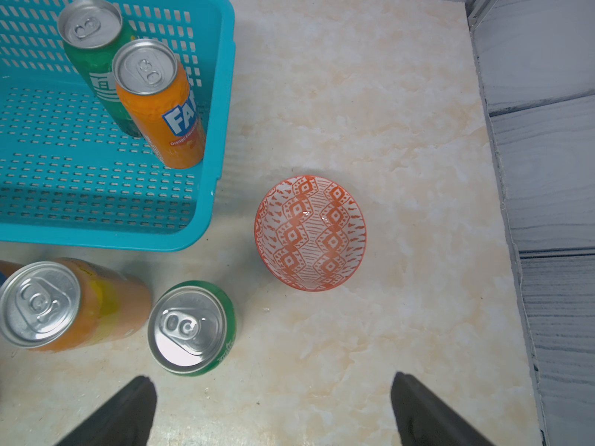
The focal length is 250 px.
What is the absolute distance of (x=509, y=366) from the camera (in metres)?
0.308

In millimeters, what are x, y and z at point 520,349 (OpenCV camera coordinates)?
(264, 142, 316)

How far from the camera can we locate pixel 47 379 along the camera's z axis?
22.5cm

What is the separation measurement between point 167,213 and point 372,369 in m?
0.290

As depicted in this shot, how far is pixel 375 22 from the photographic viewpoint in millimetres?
429

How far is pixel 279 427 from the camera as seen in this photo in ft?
0.817

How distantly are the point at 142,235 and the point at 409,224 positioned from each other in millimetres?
306

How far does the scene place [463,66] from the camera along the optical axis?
429 mm

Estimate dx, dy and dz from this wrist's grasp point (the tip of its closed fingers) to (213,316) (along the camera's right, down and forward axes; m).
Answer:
(-0.052, 0.006, 0.077)

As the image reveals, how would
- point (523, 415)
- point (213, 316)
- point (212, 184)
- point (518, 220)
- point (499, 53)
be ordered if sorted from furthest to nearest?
1. point (499, 53)
2. point (518, 220)
3. point (523, 415)
4. point (212, 184)
5. point (213, 316)

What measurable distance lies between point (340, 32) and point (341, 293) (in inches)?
14.67

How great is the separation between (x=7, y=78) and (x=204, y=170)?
1.132ft

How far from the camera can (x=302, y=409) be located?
25.7 cm

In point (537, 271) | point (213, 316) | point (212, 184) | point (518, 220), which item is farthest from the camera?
point (518, 220)

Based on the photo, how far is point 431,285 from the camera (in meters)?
0.319

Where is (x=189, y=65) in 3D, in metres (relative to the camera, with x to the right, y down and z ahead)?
(-0.135, -0.180, 0.307)

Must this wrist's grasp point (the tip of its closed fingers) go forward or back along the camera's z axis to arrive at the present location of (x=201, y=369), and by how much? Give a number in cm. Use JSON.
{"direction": "forward", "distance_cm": 6.8}

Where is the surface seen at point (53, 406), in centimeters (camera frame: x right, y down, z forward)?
(-24.8, 17.3, 22.0)

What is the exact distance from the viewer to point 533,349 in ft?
1.044

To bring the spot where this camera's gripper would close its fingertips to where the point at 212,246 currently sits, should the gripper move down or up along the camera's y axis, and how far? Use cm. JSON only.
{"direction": "up", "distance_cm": 2.9}

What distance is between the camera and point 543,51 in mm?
390

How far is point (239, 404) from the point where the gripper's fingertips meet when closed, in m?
0.206

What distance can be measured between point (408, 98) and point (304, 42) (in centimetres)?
17.5

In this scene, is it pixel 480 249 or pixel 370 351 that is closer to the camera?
pixel 370 351

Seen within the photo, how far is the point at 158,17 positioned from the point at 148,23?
14mm

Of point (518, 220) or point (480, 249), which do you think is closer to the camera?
point (480, 249)

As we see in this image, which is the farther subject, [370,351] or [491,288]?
[491,288]
